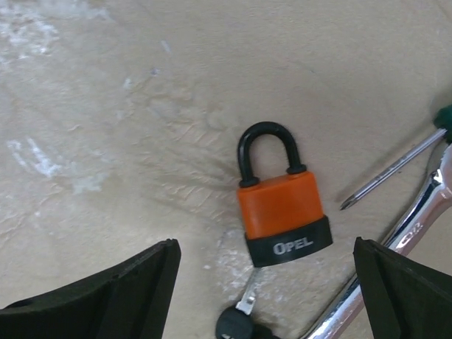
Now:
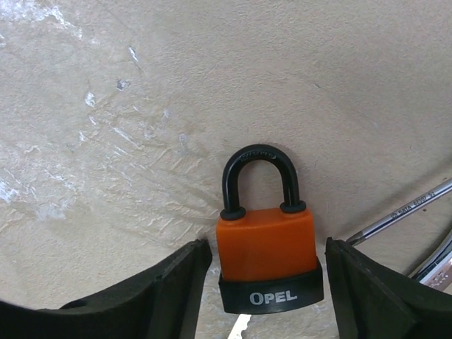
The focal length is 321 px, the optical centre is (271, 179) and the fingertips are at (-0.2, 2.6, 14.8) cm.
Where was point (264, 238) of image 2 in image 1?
[276, 193]
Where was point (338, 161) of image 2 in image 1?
[330, 132]
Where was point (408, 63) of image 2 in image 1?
[379, 53]
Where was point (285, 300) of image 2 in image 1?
[303, 246]
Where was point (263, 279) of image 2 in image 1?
[281, 231]
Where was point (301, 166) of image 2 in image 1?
[301, 137]
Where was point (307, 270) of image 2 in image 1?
[316, 219]
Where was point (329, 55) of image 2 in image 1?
[320, 47]
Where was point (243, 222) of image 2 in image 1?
[257, 186]
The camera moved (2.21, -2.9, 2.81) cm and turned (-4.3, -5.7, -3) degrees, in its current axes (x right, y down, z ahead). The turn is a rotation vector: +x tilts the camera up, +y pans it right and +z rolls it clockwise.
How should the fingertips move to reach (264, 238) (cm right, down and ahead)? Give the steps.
In image 1: (276, 193)
Lens distortion: small
Corrected for the turn = (276, 193) rotated by (4.3, 5.7, 3) degrees = (308, 170)
Disparity in y = 170 - 238 = -68 px
Pixels from centre = 170 - 179 = -9 px
Depth = (focal length * move down - pixels from centre * move ahead) / disparity = (321 * (-2.9) - (-9) * 2.81) / (-68) = (-930.9 - (-25.29)) / (-68) = -905.61 / (-68) = 13.3 cm
Right of the camera = (x - centre x) * depth / focal length = (264 - 271) * 13.3 / 321 = -0.3 cm
Down from the camera = (y - centre y) * depth / focal length = (238 - 179) * 13.3 / 321 = 2.4 cm
From the fingertips = (right, down, depth) - fingertips = (-0.3, 2.4, 13.3) - (-0.2, 2.6, 14.8) = (-0.1, -0.2, -1.5) cm
Would the fingertips close on that exact spot? maybe
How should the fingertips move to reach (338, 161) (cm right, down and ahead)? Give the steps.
In image 1: (330, 132)
Lens distortion: small
Corrected for the turn = (330, 132) rotated by (4.3, 5.7, 3) degrees = (368, 110)
Disparity in y = 110 - 161 = -51 px
Pixels from centre = 110 - 179 = -69 px
Depth = (focal length * move down - pixels from centre * move ahead) / disparity = (321 * (-2.9) - (-69) * 2.81) / (-51) = (-930.9 - (-193.89)) / (-51) = -737.01 / (-51) = 14.5 cm
Right of the camera = (x - centre x) * depth / focal length = (338 - 271) * 14.5 / 321 = 3.0 cm
Down from the camera = (y - centre y) * depth / focal length = (161 - 179) * 14.5 / 321 = -0.8 cm
From the fingertips = (right, down, depth) - fingertips = (3.0, -0.8, 14.5) - (-0.2, 2.6, 14.8) = (3.2, -3.4, -0.3) cm
Would the fingertips close on that exact spot? no
